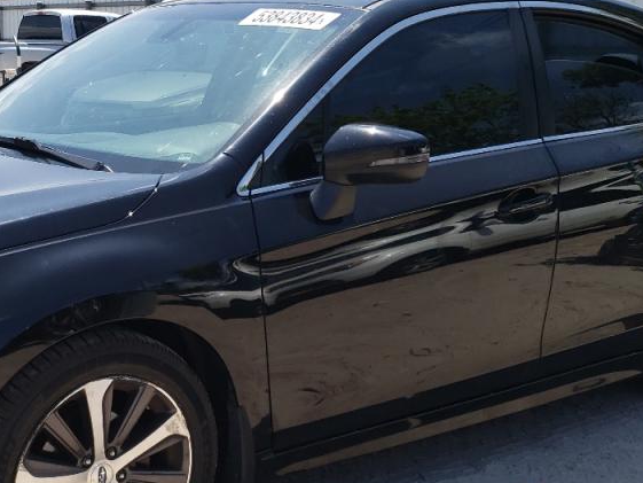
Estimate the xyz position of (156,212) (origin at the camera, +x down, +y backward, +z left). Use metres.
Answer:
(-0.08, -3.23, 0.46)

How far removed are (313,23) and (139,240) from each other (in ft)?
3.70

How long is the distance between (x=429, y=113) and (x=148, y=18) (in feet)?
3.99

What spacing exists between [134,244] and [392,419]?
115 centimetres

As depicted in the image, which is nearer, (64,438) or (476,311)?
(64,438)

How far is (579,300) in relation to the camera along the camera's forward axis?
172 inches

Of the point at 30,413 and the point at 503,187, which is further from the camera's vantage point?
the point at 503,187

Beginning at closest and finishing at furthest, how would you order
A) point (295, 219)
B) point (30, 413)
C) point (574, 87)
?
point (30, 413) → point (295, 219) → point (574, 87)

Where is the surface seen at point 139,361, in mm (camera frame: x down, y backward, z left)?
(321, -3094, 486)

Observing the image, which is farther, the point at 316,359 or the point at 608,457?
the point at 608,457

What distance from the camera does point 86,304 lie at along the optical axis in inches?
117

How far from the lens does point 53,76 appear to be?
4.38 metres

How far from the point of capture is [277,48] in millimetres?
3837

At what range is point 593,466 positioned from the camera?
4.45 metres

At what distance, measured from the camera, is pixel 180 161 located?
11.4ft

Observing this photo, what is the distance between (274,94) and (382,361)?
89 centimetres

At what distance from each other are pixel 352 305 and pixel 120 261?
2.68 feet

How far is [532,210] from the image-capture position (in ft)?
13.6

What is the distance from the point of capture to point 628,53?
4.78 m

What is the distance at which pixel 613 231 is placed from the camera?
4.45 meters

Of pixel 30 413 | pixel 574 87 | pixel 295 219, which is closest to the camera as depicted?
pixel 30 413

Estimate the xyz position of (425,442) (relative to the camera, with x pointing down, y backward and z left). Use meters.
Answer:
(0.79, -4.62, -0.41)

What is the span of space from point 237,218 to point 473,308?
3.30 feet
